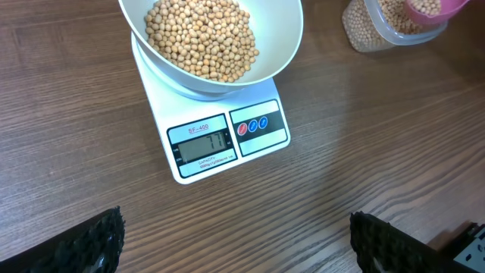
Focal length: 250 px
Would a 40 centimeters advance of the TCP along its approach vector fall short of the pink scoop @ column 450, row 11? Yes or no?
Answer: No.
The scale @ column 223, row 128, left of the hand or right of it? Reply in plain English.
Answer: The scale @ column 223, row 128 lies to the gripper's left.
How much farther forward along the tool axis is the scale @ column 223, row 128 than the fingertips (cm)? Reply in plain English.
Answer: Along the gripper's pointing direction, the scale @ column 223, row 128 lies ahead of the fingertips by 18.4 centimeters.
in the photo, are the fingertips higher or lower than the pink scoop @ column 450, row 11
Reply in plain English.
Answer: The fingertips are lower in the photo.
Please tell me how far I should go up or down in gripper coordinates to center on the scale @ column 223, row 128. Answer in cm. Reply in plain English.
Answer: In the end effector's frame, the vertical correction needed to align with the scale @ column 223, row 128 is 4.2 centimeters down.
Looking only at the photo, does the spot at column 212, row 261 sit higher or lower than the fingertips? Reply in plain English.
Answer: In the photo, the spot at column 212, row 261 appears lower than the fingertips.
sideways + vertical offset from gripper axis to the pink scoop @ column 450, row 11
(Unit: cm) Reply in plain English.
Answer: To center the pink scoop @ column 450, row 11 on the tool axis, the gripper moves 26.5 centimeters to the right and 7.9 centimeters up.
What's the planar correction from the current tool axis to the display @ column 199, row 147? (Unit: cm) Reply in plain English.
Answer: To line the gripper up with the display @ column 199, row 147 in its own frame, it should move 4.7 centimeters to the left and 5.6 centimeters down.
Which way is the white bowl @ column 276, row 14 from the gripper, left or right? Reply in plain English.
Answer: Relative to the end effector, the white bowl @ column 276, row 14 falls on the right.
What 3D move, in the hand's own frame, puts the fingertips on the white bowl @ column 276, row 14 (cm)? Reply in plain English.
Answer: In the gripper's frame, the offset from the fingertips to the white bowl @ column 276, row 14 is 3.6 centimeters to the right, 7.4 centimeters up and 22.5 centimeters forward.
